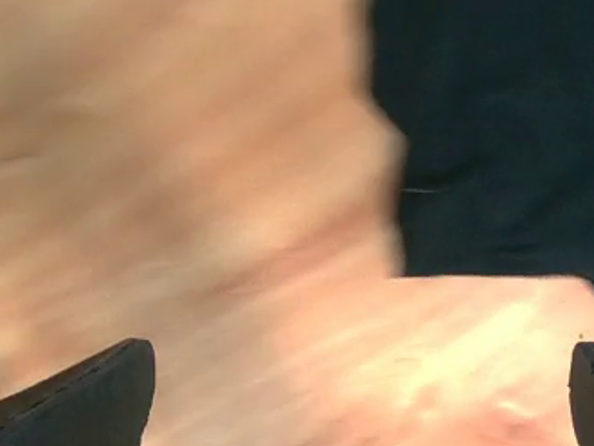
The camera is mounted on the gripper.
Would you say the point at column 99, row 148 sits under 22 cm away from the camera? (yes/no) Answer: no
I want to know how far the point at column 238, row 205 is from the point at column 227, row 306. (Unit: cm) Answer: Around 5.1 cm.
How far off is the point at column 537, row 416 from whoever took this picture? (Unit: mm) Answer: 347 mm.
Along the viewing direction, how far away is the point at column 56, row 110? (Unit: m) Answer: It's roughly 0.359 m from the lens.
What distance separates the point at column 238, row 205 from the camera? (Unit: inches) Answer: It's 13.9 in away.
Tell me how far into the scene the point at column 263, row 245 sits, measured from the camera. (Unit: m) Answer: That's 0.355 m.
